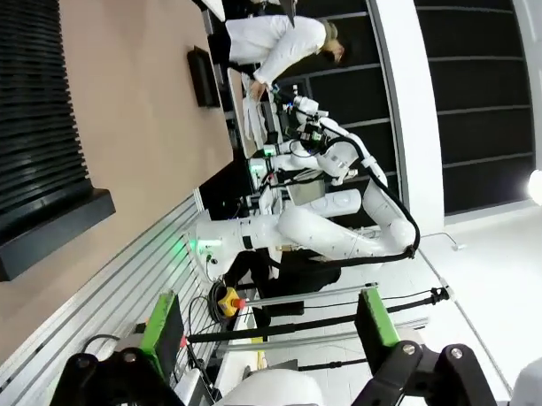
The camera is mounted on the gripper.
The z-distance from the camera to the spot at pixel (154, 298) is 739 millimeters.
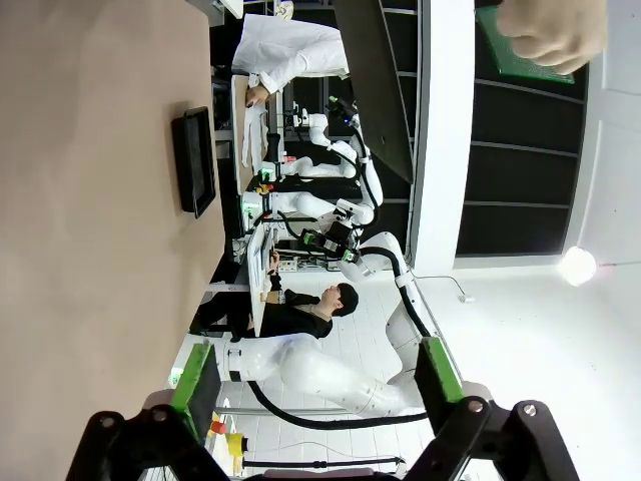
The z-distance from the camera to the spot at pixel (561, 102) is 4181 millimeters.
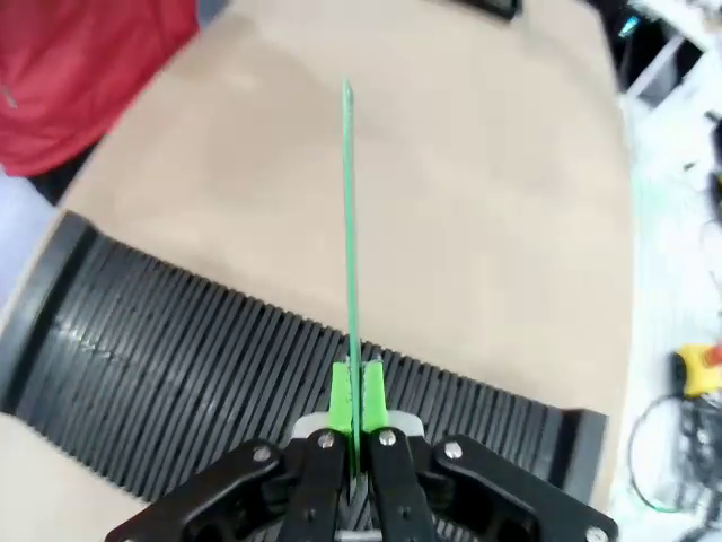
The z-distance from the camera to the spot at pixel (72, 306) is 273 millimeters.
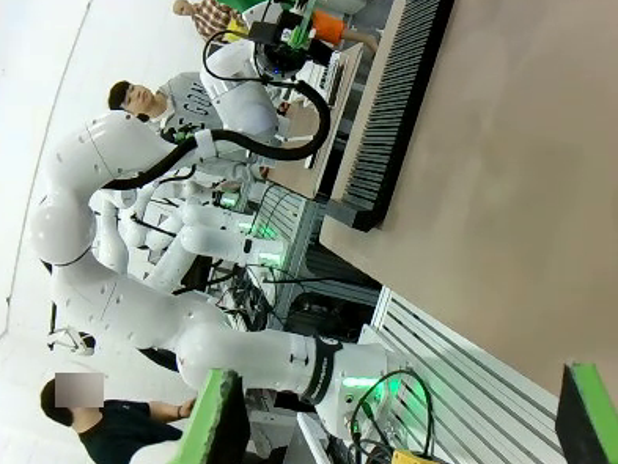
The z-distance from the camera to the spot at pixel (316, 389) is 1034 millimeters.
